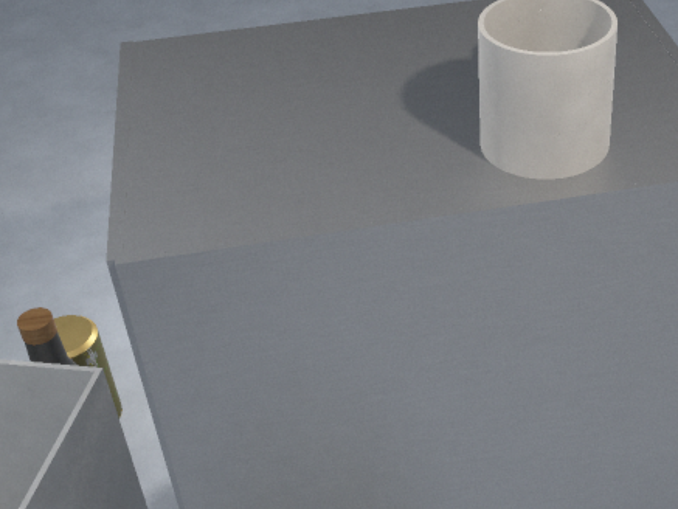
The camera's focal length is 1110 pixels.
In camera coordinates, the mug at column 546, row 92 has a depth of 58.6 centimeters.
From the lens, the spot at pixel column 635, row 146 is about 63.8 centimeters away.
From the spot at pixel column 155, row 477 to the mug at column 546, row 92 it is 70.8 centimeters.
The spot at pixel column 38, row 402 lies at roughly 100.0 centimeters from the camera.
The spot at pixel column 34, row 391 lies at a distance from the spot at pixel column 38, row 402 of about 1.4 centimeters.
